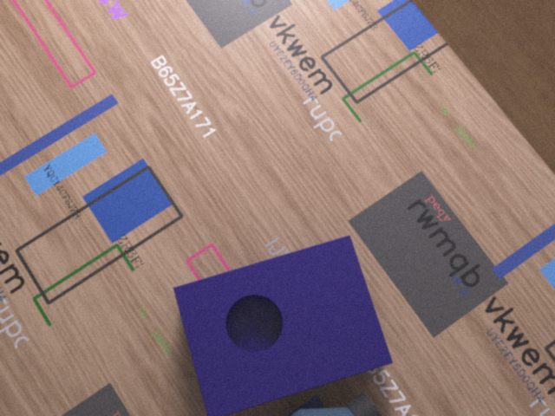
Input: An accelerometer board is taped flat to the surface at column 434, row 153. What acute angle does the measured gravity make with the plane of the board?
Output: roughly 90 deg
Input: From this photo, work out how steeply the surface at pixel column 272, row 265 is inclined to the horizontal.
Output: roughly 0 deg
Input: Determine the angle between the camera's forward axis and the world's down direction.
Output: roughly 15 deg
